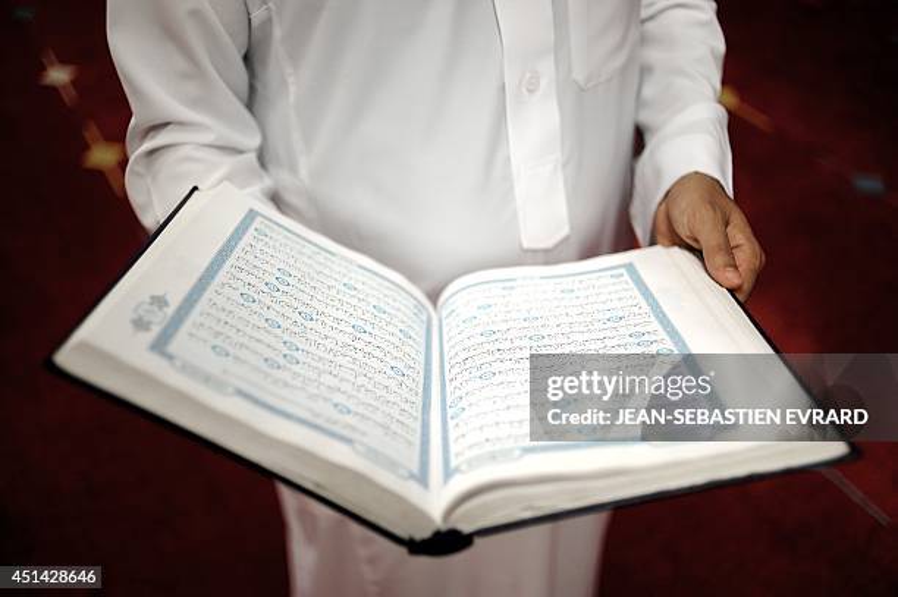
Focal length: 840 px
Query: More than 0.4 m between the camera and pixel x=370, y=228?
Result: Yes.
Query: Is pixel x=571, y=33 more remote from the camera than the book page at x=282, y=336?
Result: Yes.
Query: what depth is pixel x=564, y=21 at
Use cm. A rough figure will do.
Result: 70 cm.
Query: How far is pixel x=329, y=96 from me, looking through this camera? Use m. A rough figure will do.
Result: 0.70 m.
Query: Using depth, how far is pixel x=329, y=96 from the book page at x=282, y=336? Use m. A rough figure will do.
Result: 0.25 m.
